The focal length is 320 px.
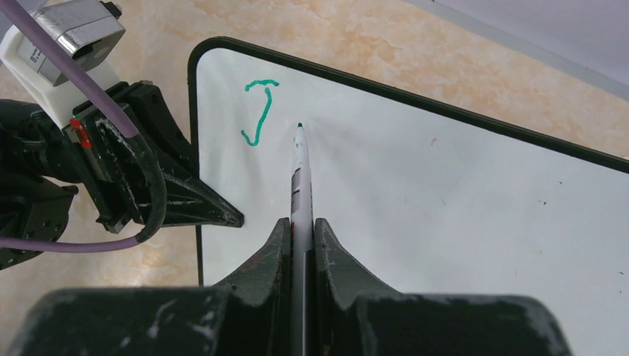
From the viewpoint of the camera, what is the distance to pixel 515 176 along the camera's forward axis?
0.185 metres

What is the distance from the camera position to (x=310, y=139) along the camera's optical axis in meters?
0.208

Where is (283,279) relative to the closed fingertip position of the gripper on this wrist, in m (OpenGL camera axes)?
(-0.004, -0.004, 0.070)

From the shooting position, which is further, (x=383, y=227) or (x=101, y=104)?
(x=383, y=227)

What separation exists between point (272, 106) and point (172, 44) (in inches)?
12.88

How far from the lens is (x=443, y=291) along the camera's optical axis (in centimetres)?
24.6

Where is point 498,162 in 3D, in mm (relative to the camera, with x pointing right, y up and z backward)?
(105, 10, -183)

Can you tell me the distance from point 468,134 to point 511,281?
119 millimetres

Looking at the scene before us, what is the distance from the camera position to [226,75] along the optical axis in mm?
197

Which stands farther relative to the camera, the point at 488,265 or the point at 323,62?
the point at 323,62

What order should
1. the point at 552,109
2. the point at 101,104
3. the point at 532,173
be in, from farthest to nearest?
the point at 552,109 → the point at 532,173 → the point at 101,104

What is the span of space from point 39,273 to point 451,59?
0.596 metres

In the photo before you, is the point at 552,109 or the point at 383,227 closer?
the point at 383,227

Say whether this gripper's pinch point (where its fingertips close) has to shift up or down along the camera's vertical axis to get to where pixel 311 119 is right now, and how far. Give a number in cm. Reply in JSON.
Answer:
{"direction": "up", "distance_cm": 5.8}

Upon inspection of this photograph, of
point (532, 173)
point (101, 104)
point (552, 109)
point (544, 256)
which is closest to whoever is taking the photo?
point (101, 104)

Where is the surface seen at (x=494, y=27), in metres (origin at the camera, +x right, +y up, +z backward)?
(0.248, 0.212, -0.438)

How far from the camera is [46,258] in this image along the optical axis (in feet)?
1.298

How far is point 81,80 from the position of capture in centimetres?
14.2

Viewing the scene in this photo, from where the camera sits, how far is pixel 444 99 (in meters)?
0.422

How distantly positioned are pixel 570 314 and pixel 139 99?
1.123 feet

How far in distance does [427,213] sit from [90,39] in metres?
0.229

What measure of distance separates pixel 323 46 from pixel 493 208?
32.7cm

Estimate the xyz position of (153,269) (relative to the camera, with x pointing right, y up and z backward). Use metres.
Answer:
(-0.197, -0.110, -0.391)

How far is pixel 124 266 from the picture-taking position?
39.2 cm

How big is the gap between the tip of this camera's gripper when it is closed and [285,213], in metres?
0.104

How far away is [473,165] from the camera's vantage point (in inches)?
7.42

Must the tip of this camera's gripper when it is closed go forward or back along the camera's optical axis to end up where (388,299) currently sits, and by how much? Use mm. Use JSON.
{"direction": "back", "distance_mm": 116}
